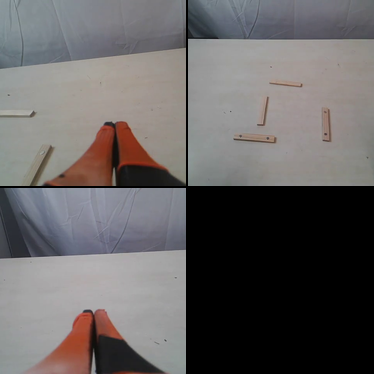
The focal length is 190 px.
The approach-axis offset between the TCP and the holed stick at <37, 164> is 174 millimetres.
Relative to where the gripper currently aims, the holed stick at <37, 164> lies 139 millimetres left and 182 millimetres down.
